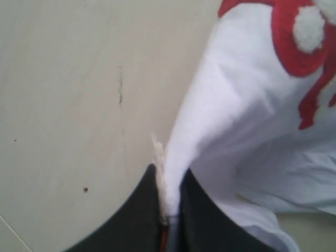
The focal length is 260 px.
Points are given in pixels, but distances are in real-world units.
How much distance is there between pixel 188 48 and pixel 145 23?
0.075 metres

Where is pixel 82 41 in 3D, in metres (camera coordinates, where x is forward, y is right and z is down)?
(0.407, -0.132, -0.113)

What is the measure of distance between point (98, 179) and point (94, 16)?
0.253 meters

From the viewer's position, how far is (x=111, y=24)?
385mm

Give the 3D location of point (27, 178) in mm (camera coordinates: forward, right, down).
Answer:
(473, -253, 116)

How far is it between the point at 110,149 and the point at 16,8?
30.1cm

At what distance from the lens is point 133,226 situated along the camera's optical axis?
0.069m

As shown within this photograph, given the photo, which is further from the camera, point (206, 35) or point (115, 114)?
point (115, 114)

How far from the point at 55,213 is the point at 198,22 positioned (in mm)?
391

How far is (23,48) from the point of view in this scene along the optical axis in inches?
17.93

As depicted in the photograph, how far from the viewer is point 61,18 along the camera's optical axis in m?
0.420

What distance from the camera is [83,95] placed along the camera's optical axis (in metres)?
0.413

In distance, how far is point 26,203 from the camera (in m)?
0.478

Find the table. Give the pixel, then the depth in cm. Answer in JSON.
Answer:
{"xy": [68, 105], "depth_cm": 42.6}

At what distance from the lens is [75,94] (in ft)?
1.374

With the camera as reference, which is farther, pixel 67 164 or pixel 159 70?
pixel 67 164

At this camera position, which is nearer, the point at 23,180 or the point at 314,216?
the point at 314,216

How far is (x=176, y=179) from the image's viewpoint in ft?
0.324

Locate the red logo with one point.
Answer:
[301,47]

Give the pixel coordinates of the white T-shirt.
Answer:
[230, 120]
